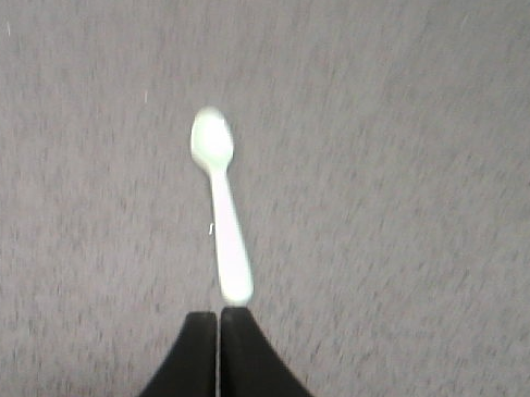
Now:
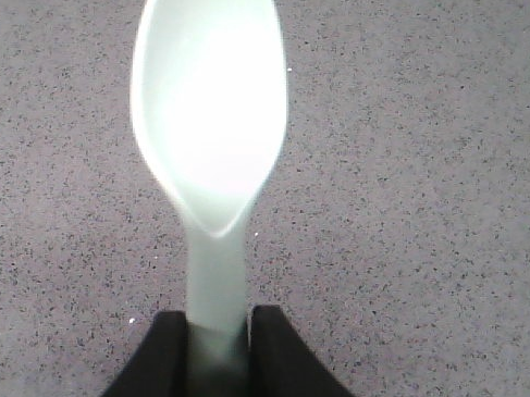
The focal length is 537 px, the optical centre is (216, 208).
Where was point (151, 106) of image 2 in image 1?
moved
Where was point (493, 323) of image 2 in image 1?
[497, 323]
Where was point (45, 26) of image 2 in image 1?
[47, 28]
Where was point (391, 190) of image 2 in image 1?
[387, 194]
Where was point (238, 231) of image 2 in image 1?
moved
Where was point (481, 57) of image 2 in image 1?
[463, 83]
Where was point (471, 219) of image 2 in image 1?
[467, 223]
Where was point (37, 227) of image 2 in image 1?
[26, 210]
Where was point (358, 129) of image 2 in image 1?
[353, 138]
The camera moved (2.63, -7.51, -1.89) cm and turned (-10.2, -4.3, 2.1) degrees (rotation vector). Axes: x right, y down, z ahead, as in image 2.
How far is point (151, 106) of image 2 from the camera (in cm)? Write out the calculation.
Match in image 1: it moved, so can't triangulate
Depth by eye ≈ 11.0 cm
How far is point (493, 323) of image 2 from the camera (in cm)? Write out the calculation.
Match in image 1: (497, 323)
Lens distortion: small
With the camera's turn undone = (497, 323) rotated by (10.2, 4.3, -2.1) degrees = (546, 217)
Disparity in y = 217 - 323 = -106 px
Pixels from centre = 217 - 208 = 9 px
Depth = (focal length × move down - pixels from centre × move ahead) / disparity = (537 × (-7.51) - 9 × (-1.89)) / (-106) = (-4032.87 - (-17.01)) / (-106) = -4015.86 / (-106) = 37.9 cm
